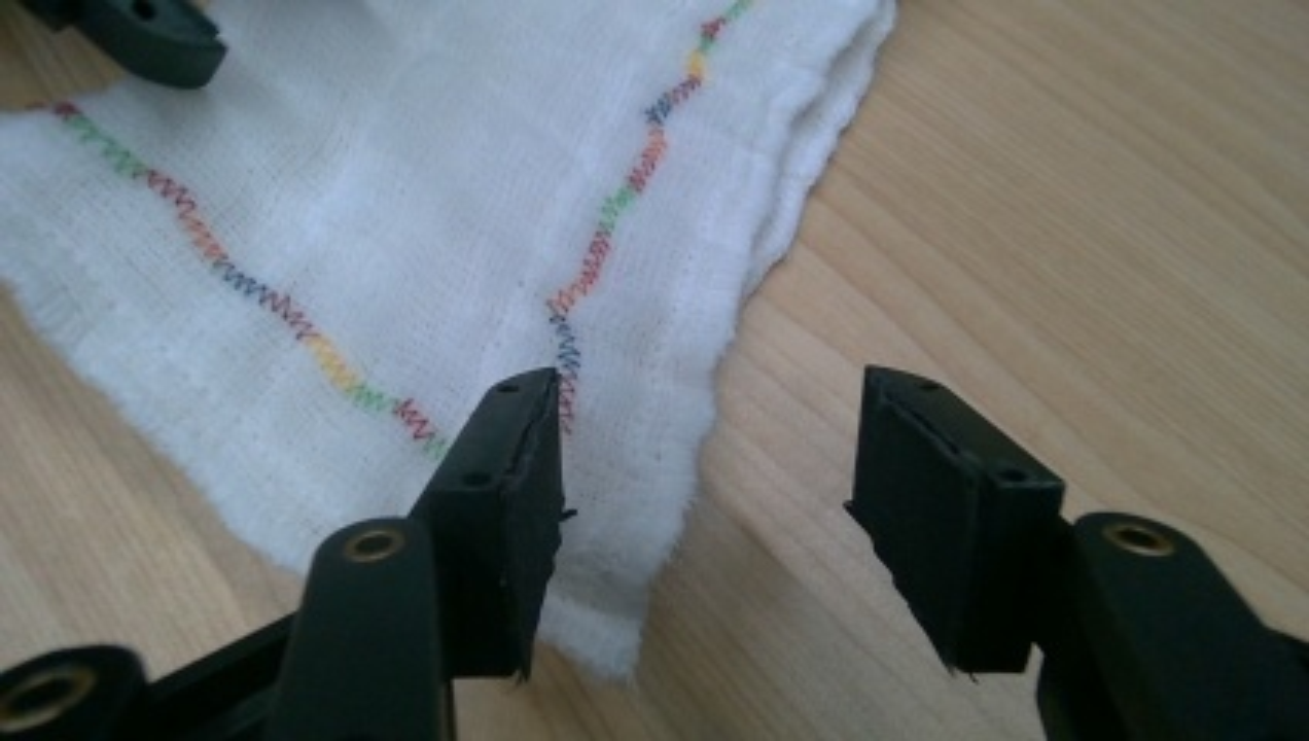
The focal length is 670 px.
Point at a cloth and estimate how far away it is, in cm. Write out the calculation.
Pixel: (464, 192)
Opposite edges: (62, 105), (731, 332)
Span in pixels = √((731 - 62)² + (332 - 105)²) = 706 px
Actual span ≈ 14.9 cm
Distance = focal length × actual span / span in pixels = 670 × 14.9 / 706 = 14.1 cm
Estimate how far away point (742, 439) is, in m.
0.134
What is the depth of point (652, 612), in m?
0.117
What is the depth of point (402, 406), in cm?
11.6
